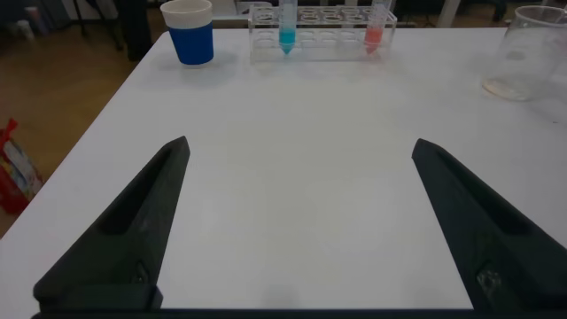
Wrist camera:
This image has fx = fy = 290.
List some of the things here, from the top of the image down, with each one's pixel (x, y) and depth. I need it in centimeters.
tube with red liquid: [372, 17], 45.3 cm
blue and white cup: [189, 22], 42.5 cm
tube with blue liquid: [287, 32], 46.7 cm
clear tube rack: [322, 33], 57.6 cm
clear beaker: [534, 44], 35.7 cm

